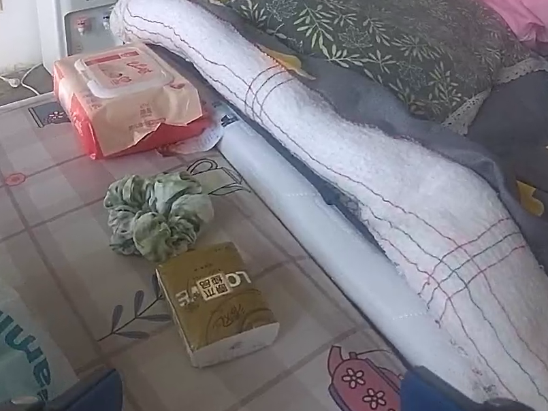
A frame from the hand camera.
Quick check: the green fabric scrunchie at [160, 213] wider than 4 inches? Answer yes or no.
no
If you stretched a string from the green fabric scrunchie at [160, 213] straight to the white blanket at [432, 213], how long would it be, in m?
0.195 meters
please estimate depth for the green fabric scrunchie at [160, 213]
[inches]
14.5 inches
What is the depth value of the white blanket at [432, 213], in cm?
33.5 centimeters
